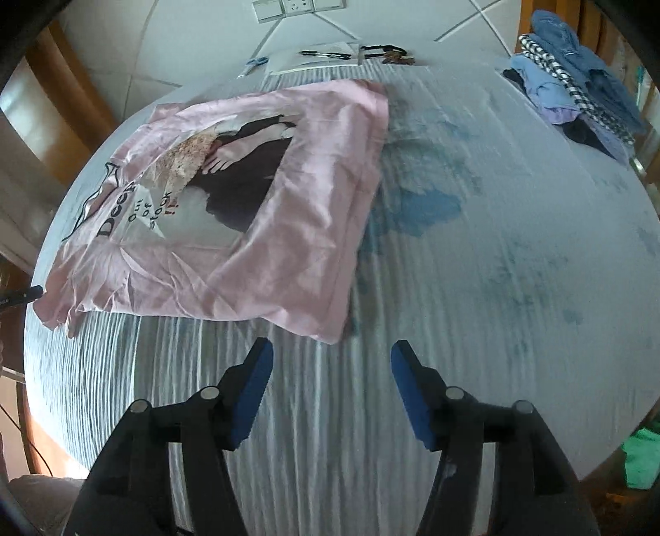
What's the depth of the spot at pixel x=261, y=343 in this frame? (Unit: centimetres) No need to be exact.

about 11 cm

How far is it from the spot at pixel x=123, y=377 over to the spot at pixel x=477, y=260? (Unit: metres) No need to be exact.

about 0.33 m

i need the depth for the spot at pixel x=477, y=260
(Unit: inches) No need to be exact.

about 7 in

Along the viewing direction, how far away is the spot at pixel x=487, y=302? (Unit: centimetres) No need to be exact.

about 16 cm

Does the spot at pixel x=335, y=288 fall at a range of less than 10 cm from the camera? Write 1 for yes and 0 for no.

0

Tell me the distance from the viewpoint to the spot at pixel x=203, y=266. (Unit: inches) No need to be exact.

about 7 in

